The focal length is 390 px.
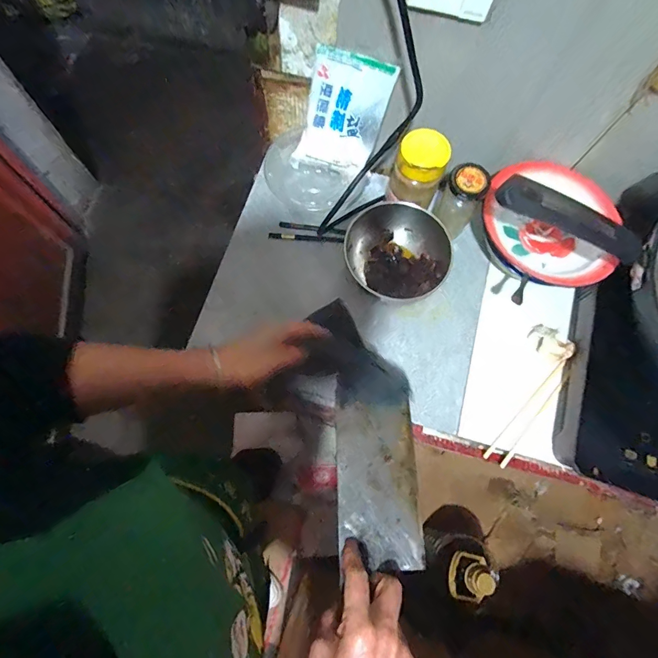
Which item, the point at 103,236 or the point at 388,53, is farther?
the point at 103,236

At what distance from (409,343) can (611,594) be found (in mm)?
1226

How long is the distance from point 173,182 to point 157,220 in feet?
0.644

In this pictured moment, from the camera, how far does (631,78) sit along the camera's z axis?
43.3cm

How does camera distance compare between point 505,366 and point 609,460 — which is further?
point 505,366

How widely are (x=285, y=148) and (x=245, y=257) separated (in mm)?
168

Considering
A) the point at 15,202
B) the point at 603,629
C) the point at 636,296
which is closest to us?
the point at 636,296

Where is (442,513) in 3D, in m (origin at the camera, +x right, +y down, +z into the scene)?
(0.336, 0.546, 1.166)

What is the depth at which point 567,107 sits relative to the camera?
480 mm

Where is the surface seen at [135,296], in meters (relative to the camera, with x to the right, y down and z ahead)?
(-0.659, -0.110, 1.346)

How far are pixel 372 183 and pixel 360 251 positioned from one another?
150mm

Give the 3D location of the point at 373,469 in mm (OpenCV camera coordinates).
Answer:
(49, 156, 439)

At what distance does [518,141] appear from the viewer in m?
0.533

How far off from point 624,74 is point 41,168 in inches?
54.33

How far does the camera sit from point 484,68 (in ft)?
1.508

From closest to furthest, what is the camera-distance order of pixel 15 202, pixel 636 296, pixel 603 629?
pixel 636 296
pixel 15 202
pixel 603 629

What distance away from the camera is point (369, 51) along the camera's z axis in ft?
1.575

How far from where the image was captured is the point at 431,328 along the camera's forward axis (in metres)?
0.570

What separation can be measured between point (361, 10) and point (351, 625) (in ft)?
2.019

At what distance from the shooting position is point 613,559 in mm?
1123

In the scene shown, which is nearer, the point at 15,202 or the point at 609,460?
the point at 609,460

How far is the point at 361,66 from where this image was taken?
48.3 cm

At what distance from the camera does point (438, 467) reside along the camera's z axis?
1.192m
